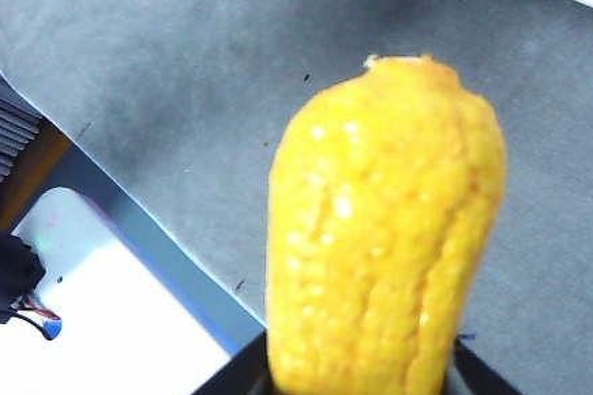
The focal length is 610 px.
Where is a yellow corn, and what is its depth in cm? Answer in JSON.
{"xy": [381, 258], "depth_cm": 9.1}
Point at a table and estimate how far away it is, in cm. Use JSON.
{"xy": [590, 173], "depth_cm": 35.1}
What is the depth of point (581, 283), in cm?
33.6
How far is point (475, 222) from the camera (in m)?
0.094
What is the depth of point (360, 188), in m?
0.089
